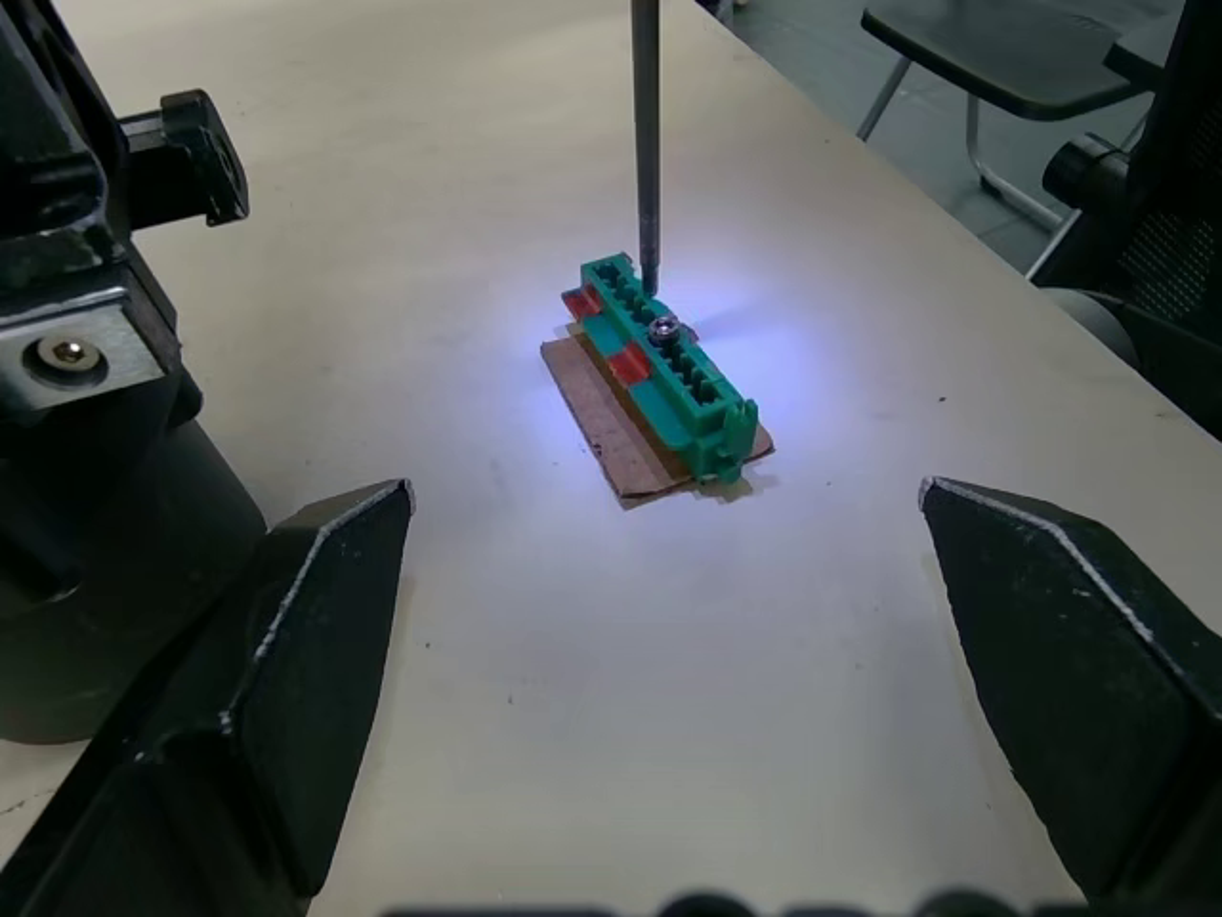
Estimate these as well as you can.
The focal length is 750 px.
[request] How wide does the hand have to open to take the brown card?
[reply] 0.010 meters
